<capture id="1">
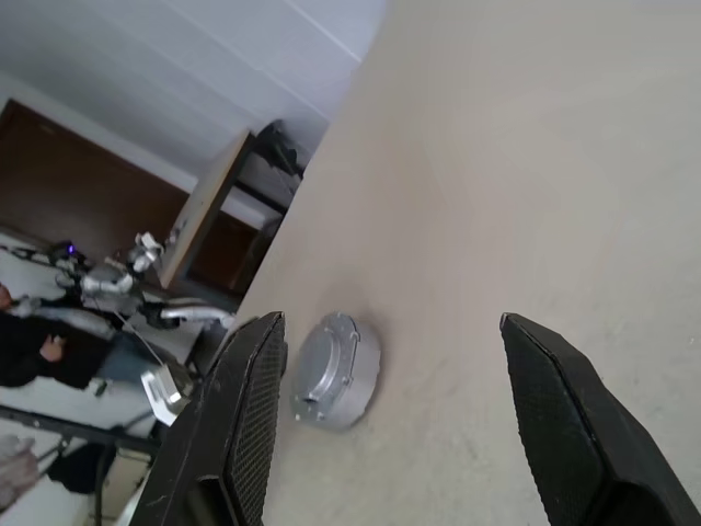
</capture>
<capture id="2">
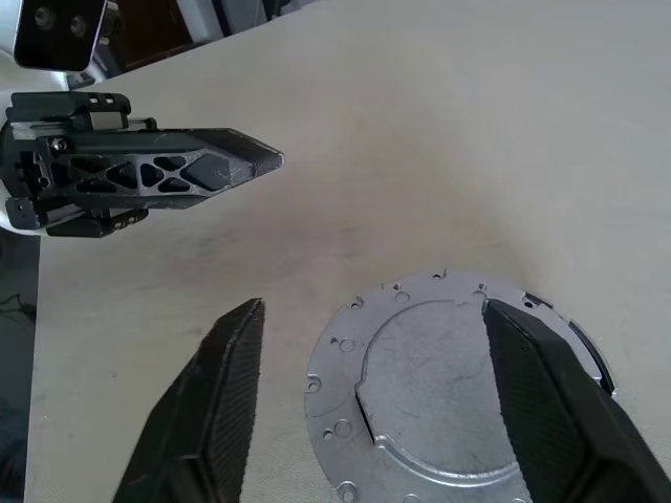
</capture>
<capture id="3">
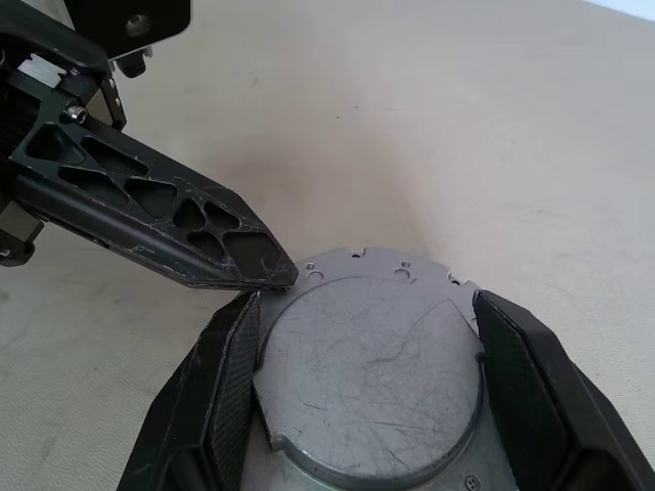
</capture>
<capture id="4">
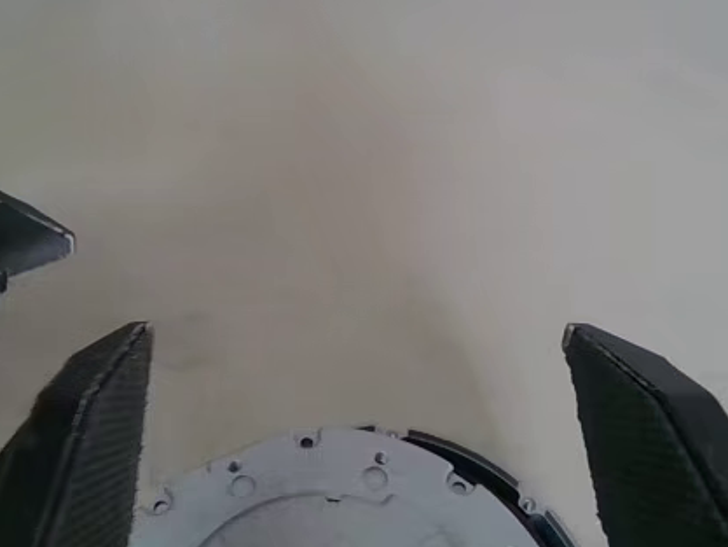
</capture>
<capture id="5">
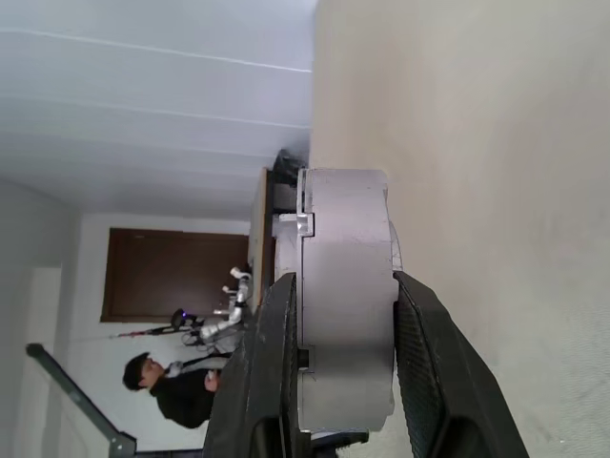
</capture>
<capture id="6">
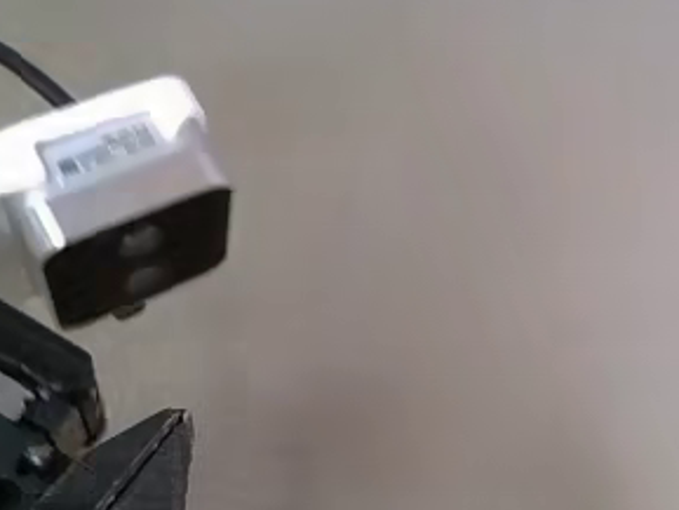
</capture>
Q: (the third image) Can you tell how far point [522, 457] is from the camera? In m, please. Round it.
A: 0.07
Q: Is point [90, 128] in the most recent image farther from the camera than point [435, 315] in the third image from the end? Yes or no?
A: no
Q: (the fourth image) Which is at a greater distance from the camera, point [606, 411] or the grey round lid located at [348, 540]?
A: grey round lid located at [348, 540]
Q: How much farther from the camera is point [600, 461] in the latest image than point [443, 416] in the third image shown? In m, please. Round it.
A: 0.17
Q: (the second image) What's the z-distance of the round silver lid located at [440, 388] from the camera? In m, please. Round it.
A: 0.11
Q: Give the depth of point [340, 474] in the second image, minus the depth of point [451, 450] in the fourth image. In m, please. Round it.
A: -0.07
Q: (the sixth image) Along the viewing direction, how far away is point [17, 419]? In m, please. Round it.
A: 0.16
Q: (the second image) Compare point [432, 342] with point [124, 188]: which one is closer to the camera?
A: point [432, 342]
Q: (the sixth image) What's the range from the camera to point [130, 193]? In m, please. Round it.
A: 0.18
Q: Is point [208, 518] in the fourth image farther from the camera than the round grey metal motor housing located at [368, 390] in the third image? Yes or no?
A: yes
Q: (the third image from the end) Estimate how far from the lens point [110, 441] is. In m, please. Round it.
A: 0.08
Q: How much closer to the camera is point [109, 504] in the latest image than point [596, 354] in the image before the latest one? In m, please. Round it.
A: 0.07
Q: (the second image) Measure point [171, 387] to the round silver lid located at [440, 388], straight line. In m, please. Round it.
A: 0.07
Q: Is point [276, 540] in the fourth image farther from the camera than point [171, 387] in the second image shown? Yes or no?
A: yes
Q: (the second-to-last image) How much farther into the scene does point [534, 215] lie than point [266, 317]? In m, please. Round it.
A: 0.10
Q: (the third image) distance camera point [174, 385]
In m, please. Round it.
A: 0.07
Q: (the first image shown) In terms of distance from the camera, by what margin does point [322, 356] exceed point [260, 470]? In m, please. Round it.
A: 0.25
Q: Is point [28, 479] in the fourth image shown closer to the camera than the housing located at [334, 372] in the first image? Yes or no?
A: yes
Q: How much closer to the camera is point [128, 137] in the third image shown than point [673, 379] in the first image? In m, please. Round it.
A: 0.07
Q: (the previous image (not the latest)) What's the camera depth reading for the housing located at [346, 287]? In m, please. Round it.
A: 0.09
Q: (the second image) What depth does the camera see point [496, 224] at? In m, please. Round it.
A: 0.22
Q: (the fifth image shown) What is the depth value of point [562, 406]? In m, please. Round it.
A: 0.16
